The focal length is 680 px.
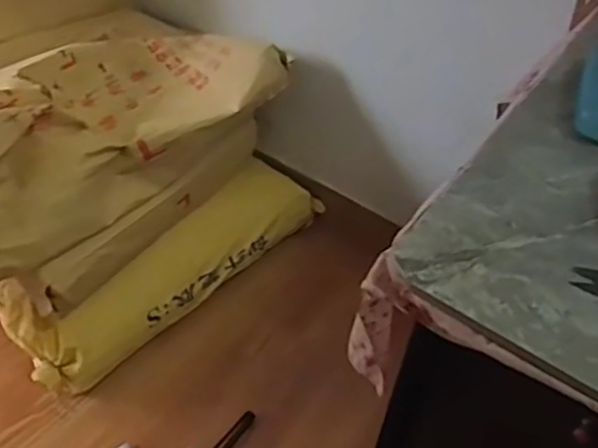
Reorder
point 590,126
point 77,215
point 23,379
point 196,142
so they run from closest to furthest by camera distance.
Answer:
point 590,126 → point 77,215 → point 196,142 → point 23,379

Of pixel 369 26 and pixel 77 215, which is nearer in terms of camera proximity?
pixel 77 215

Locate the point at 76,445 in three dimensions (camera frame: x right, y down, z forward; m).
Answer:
(-0.403, 0.401, 1.262)

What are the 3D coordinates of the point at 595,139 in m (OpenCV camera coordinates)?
(0.291, -0.083, 0.657)

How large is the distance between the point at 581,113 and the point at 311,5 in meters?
0.956

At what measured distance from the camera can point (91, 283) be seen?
1190 millimetres

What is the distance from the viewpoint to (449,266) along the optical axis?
53.8 centimetres

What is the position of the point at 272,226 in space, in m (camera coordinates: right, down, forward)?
(-0.058, 0.004, 1.505)

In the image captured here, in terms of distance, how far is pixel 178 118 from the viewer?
119.9cm

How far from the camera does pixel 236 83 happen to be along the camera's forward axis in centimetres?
125.7

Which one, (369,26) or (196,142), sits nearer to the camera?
(196,142)

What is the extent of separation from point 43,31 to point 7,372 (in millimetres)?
668

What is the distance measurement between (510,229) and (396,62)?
0.872 meters

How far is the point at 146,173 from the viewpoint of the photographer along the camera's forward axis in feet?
3.939

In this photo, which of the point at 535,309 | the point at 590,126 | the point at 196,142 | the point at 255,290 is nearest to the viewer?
the point at 535,309

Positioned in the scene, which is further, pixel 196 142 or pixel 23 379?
pixel 23 379

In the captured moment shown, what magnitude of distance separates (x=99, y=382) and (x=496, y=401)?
79.8 cm

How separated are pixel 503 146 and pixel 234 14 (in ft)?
3.555

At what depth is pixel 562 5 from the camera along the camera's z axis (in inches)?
39.74

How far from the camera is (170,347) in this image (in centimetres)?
138.0

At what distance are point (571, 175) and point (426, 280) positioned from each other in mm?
208

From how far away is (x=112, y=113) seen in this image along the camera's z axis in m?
1.298

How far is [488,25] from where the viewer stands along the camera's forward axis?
1.154 m
